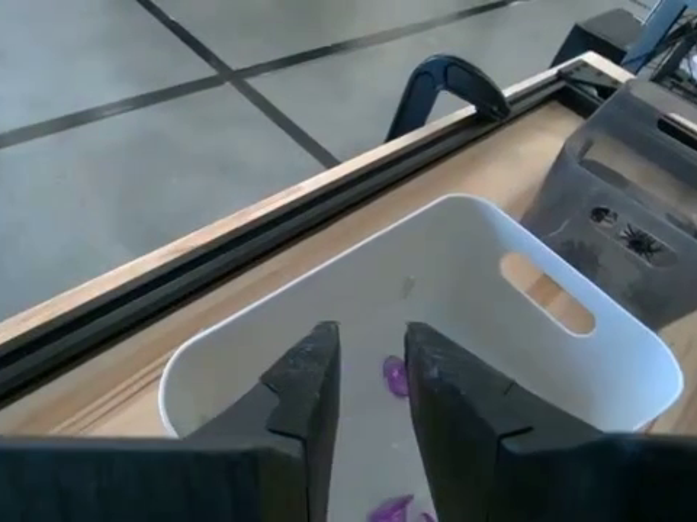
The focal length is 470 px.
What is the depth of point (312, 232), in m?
0.320
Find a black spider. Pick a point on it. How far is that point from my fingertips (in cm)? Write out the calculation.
Where the fingertips would meet: at (377, 347), depth: about 11.0 cm
Black spider: at (639, 239), depth: about 29.5 cm
Ahead = object depth - fingertip depth = 29.5 - 11.0 = 18.5 cm
Right of the fingertips: about 18.3 cm
Down from the fingertips: about -3.5 cm
Total distance = sqrt(ahead^2 + right^2 + down^2) = sqrt(18.5^2 + 18.3^2 + (-3.5)^2) = 26.3 cm
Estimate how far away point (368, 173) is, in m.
0.354
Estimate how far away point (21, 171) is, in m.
1.437
